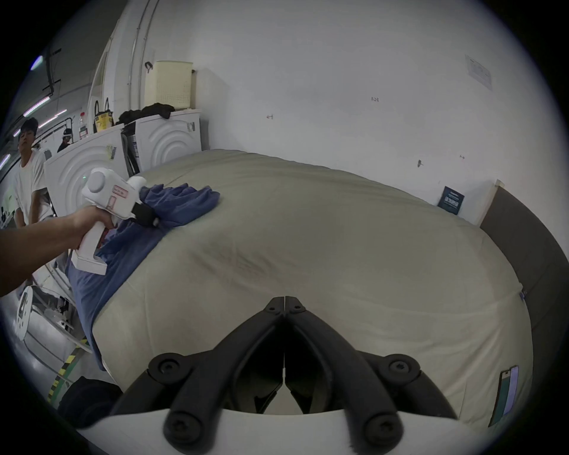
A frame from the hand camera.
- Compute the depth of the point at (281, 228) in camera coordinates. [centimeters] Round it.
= 40
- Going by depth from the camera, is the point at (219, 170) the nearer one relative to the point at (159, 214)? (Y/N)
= N.
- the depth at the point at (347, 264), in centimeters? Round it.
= 32
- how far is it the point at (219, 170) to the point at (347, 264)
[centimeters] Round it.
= 68
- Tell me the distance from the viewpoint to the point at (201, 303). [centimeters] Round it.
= 23
